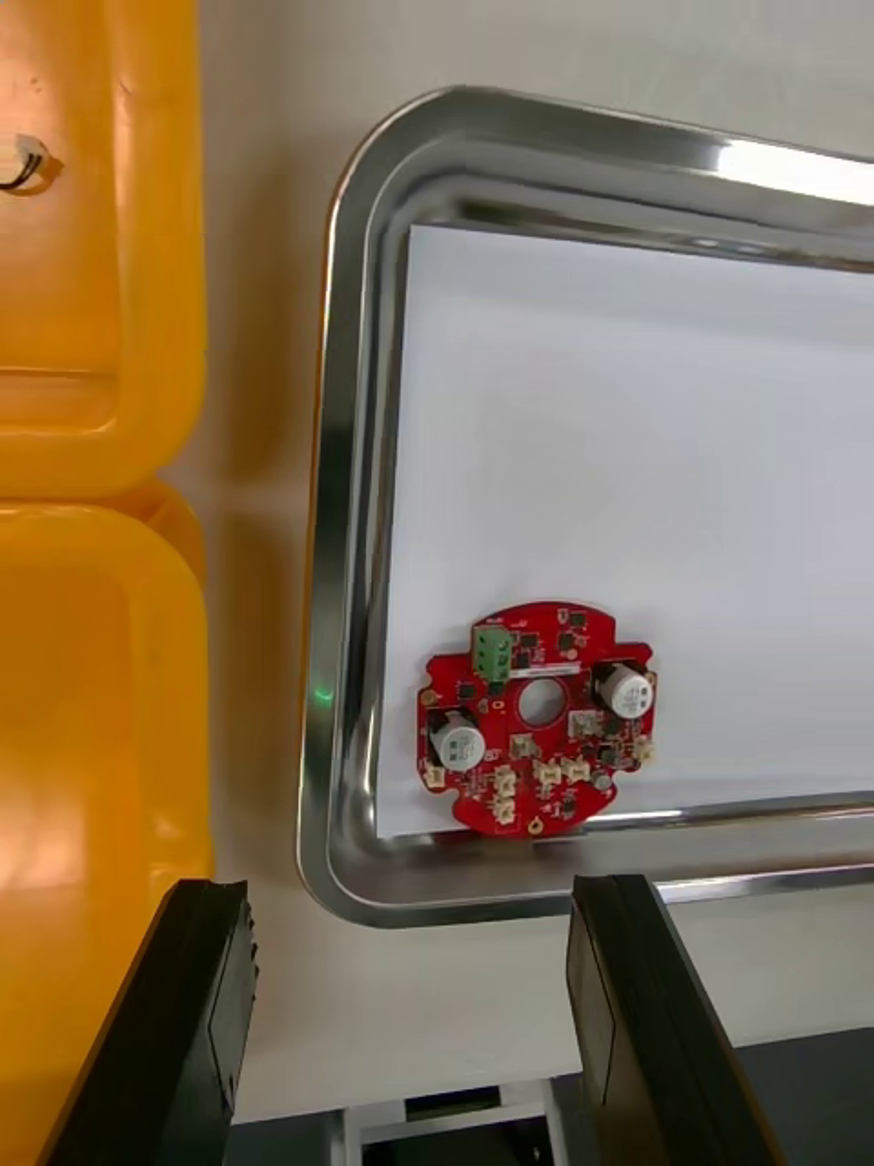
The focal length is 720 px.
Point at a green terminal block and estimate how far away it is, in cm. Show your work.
Pixel: (492, 653)
Edges: (493, 625), (493, 682)
Span in the image = 682 - 625 = 57 px
Real span ≈ 1.9 cm
Distance = focal length × real span / span in the image = 720 × 1.9 / 57 = 24.0 cm
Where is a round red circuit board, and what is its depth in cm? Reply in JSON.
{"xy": [536, 718], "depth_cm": 26.2}
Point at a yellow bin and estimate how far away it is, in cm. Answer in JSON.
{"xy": [101, 645], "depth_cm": 22.4}
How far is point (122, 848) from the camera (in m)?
0.25
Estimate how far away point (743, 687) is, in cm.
28.5
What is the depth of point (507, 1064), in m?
0.33
